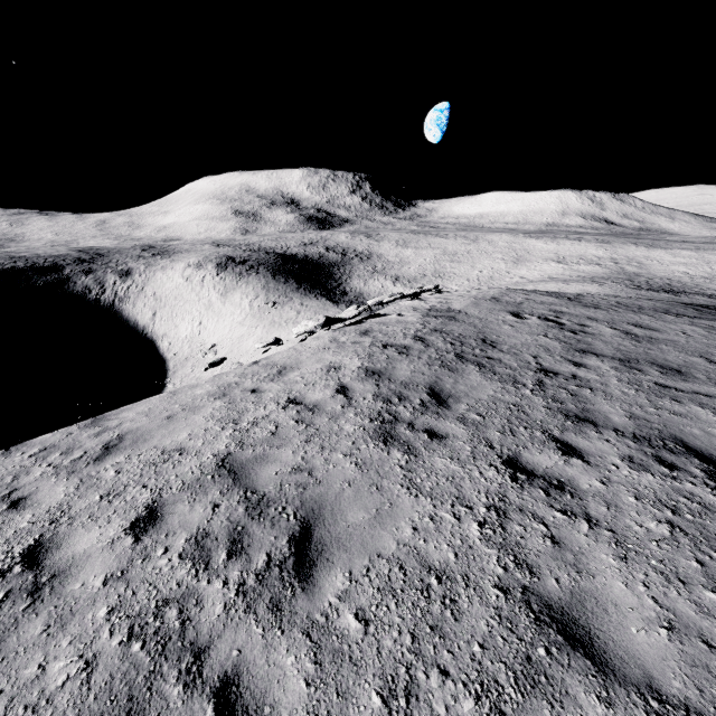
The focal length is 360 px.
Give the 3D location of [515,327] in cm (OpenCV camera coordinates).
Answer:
(522, -102, 1188)

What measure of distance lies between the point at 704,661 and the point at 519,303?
1408 cm

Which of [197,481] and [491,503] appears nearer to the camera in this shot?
[491,503]

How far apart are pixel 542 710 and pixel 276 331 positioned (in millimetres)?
58362

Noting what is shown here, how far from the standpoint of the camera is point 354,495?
179 inches

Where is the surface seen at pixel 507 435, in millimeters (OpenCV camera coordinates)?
(2417, 1258, 5793)

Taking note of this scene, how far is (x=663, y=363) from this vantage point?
28.6 ft

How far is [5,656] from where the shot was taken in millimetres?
2865

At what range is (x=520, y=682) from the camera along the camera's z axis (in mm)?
2678

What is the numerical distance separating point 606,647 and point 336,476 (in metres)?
3.14

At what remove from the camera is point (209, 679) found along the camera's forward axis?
107 inches

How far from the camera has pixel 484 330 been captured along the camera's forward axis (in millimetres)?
11547

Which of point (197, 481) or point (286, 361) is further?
point (286, 361)

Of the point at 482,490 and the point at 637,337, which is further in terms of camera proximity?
the point at 637,337

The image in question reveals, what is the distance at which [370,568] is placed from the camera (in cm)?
358

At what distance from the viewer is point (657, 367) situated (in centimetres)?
846

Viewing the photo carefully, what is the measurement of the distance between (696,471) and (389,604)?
4731 millimetres

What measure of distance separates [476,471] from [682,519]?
2291mm

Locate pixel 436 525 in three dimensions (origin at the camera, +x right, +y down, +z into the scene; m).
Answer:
(0.90, 1.91, 4.09)

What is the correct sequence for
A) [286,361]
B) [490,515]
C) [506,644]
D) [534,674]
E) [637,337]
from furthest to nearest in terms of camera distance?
[637,337], [286,361], [490,515], [506,644], [534,674]

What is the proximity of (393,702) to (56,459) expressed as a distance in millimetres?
6016

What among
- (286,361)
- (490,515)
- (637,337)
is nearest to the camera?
(490,515)

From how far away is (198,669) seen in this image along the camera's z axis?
109 inches
